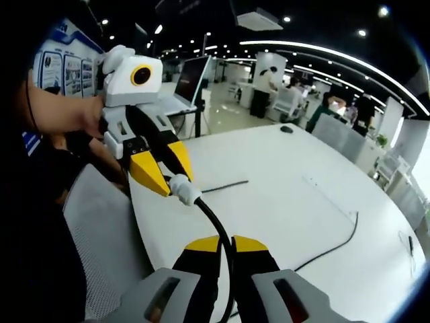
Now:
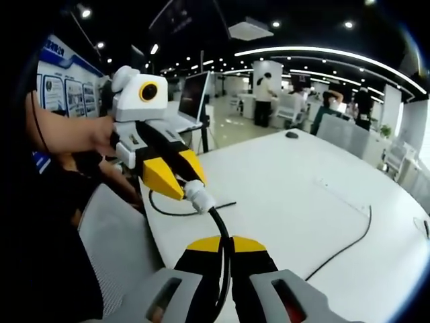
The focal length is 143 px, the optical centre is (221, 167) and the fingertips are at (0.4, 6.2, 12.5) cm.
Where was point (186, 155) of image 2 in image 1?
[174, 147]
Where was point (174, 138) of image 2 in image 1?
[164, 127]
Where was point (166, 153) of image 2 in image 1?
[154, 144]
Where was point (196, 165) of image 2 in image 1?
[184, 158]
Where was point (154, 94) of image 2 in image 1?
[146, 78]
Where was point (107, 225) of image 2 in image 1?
[92, 207]
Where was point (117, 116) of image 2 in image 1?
[107, 100]
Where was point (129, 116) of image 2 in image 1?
[119, 101]
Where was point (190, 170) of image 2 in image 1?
[177, 164]
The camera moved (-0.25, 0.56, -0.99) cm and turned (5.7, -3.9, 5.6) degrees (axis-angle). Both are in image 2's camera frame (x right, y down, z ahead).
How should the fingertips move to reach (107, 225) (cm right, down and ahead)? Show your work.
Match in image 1: (92, 207)
Lens distortion: too large to triangulate
Depth by eye ~ 21.4 cm
Right of the camera ~ -24.4 cm
Down from the camera ~ 12.3 cm
Offset = (right, down, depth) - fingertips = (-24.4, 12.3, 21.4) - (0.4, 6.2, 12.5) = (-24.8, 6.1, 8.9) cm
Between the fingers? no
